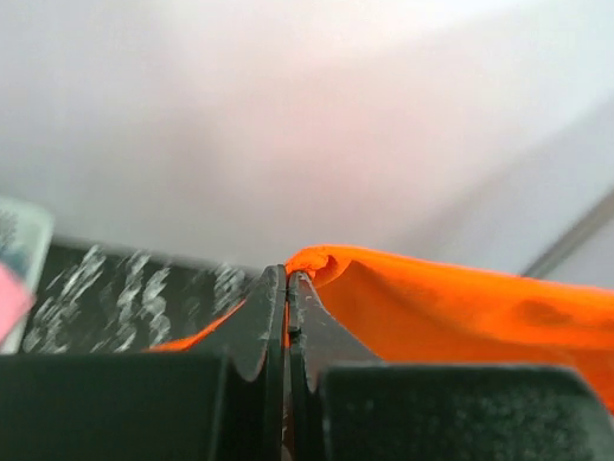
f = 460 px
[request] Depth reading at the point at column 31, row 346 in millimeters? Answer in JSON.
[reply] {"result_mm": 622}
[request] distance camera the point at column 523, row 91
In millimeters, please. Answer in JSON.
[reply] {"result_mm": 706}
[request] So how far away from us is the point at column 142, row 202 in this picture in millimeters? Answer in JSON.
[reply] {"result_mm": 728}
